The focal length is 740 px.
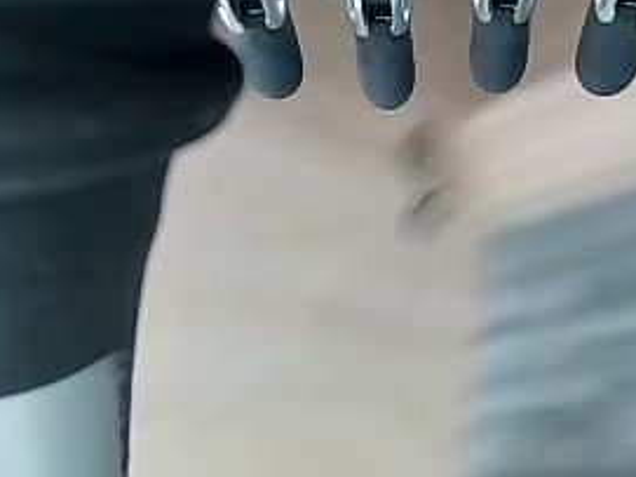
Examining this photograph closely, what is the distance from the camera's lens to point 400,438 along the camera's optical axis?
646 mm

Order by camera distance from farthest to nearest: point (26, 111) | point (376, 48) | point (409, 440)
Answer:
1. point (409, 440)
2. point (376, 48)
3. point (26, 111)

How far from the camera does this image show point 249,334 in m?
0.524

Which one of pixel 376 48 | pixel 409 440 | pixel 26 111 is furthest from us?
pixel 409 440

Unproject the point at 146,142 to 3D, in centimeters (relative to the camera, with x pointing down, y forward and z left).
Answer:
(-0.8, 6.0, 1.4)

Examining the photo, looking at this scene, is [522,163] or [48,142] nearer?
[48,142]

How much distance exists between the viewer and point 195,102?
2.46 inches

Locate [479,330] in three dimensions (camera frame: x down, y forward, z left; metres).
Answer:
(0.092, 0.735, -0.163)

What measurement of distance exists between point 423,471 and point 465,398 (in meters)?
0.090

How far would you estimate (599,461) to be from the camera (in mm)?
628

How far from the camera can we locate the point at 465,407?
0.724m

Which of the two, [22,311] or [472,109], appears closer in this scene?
[22,311]

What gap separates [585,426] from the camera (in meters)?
0.643

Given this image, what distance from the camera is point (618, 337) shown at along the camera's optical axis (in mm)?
637

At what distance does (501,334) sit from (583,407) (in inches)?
4.23

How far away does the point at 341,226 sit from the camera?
1.939ft

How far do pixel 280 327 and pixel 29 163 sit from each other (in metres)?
0.496

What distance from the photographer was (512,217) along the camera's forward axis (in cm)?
71.1

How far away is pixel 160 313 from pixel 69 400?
416 mm

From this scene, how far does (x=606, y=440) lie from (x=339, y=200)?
1.028ft

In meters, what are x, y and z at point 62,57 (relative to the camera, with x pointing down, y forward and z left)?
(-0.013, 0.053, 0.018)

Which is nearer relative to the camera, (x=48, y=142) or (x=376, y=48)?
(x=48, y=142)

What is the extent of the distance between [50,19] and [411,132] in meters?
0.631
